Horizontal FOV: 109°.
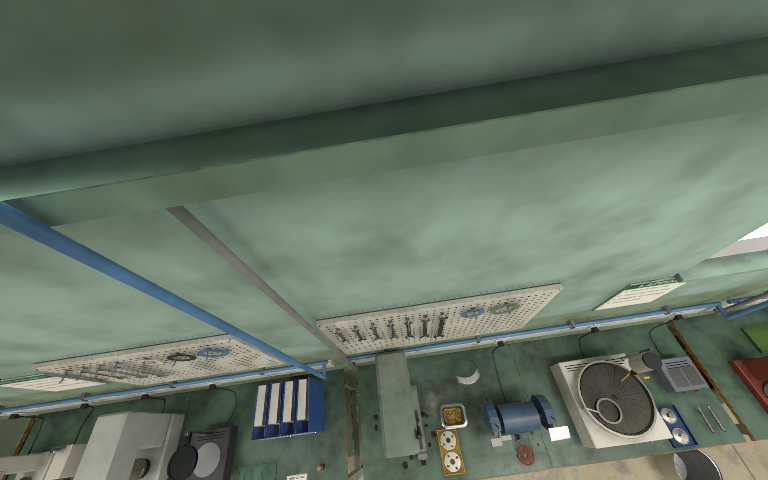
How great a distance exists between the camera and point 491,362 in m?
1.93

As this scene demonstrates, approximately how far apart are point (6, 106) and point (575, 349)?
2.57 metres

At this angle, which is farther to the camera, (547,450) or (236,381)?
(236,381)

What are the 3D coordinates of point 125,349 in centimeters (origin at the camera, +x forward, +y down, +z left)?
(115.0, 45.4, 107.2)

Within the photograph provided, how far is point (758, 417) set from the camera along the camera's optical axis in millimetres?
1623

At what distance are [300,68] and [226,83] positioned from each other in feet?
0.34

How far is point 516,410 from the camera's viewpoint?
155.8cm

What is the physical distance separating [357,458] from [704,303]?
2540mm

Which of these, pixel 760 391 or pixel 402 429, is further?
pixel 760 391

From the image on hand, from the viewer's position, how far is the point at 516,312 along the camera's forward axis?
1.30 metres

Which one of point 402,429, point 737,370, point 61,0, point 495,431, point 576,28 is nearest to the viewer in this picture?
point 61,0

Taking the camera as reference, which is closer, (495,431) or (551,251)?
(551,251)

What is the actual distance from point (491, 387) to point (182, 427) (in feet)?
6.99

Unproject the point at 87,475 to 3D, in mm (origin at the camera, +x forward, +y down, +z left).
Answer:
(1418, 1204, 1516)

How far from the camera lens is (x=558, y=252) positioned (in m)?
0.90

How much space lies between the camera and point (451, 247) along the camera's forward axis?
0.79m

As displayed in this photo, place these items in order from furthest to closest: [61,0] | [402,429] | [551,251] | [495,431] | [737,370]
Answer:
[737,370] → [495,431] → [402,429] → [551,251] → [61,0]

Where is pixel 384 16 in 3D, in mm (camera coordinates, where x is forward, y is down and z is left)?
(332, -268, -1)

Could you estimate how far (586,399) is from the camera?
1611 mm

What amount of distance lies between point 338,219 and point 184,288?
1.770 feet

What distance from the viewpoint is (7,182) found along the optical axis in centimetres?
40.1

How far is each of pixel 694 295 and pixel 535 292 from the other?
1.17 meters

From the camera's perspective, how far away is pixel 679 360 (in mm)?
1745
